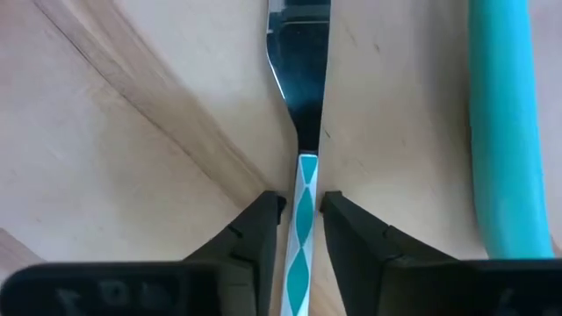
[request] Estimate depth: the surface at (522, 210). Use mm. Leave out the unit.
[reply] 87
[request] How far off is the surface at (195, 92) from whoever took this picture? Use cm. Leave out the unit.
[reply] 8.9
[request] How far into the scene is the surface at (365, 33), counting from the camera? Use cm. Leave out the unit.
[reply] 8.2
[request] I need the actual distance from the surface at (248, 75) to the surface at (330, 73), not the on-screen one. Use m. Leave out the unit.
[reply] 0.025
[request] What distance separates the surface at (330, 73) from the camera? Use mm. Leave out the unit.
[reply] 86
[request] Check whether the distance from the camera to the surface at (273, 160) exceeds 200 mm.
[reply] Nope.
